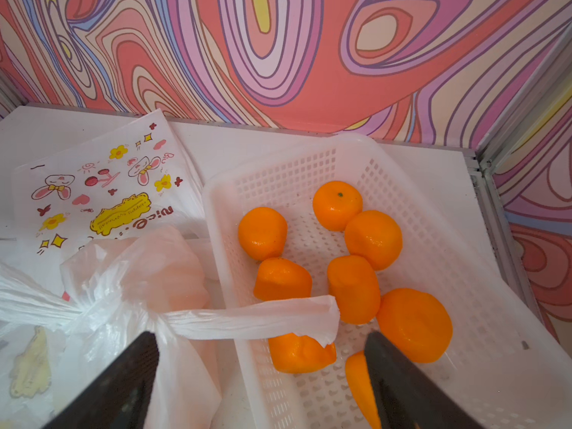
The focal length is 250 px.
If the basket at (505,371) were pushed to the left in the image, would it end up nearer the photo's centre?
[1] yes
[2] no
1
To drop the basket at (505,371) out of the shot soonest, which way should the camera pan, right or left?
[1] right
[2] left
2
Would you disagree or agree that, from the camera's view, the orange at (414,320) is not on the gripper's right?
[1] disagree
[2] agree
1
